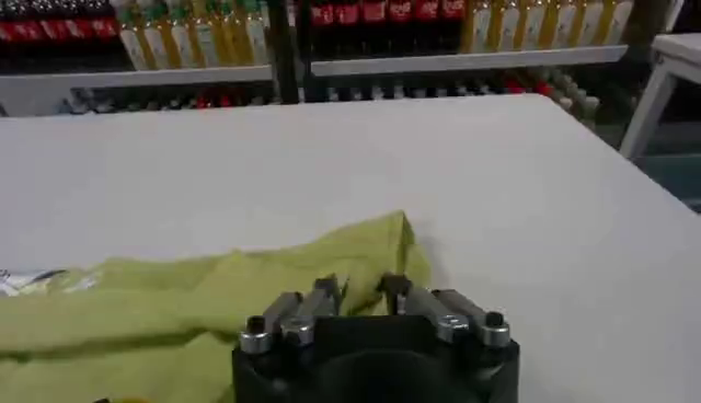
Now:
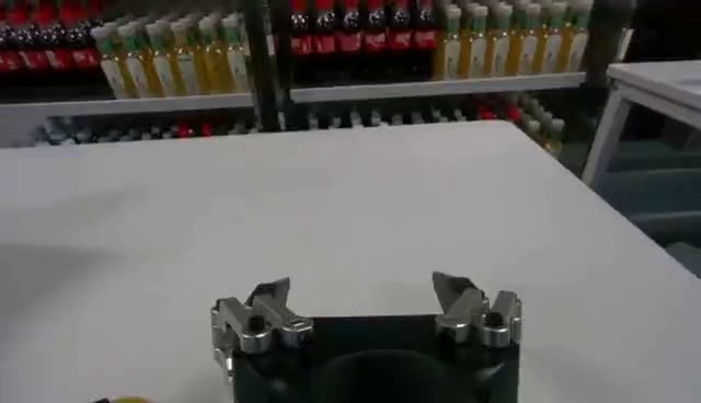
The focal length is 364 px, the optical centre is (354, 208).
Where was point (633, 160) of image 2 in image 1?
[670, 143]
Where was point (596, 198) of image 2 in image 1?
[640, 181]
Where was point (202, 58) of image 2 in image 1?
[220, 29]
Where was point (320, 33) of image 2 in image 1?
[342, 2]
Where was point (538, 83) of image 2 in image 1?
[573, 57]
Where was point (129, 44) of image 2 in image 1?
[148, 13]
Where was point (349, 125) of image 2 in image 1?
[371, 99]
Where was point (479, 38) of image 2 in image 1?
[511, 8]
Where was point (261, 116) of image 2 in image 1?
[280, 91]
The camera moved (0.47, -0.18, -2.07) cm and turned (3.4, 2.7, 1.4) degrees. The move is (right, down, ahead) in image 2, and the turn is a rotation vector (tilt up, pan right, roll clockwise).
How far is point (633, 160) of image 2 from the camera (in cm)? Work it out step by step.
Match in image 1: (670, 143)
Lens distortion: small
With the camera's turn undone = (670, 143) rotated by (-3.4, -2.7, -1.4) degrees = (637, 160)
Parallax in x = 637 - 633 = 4 px, too small to triangulate
Depth by eye: about 196.7 cm
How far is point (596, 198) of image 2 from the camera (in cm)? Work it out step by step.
Match in image 1: (640, 181)
Lens distortion: small
With the camera's turn undone = (640, 181) rotated by (-3.4, -2.7, -1.4) degrees = (612, 197)
Parallax in x = 612 - 596 = 16 px
Pixels from centre = 612 - 354 = 258 px
Depth = (focal length * move right - pixels from centre * move ahead) / parallax = (364 * 0.47 - 258 * (-2.07)) / 16 = (171.08 - (-534.06)) / 16 = 705.14 / 16 = 44.1 cm
